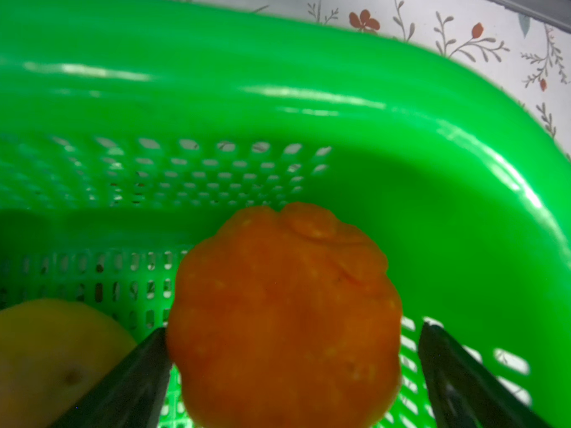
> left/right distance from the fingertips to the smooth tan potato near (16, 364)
2.8 inches to the left
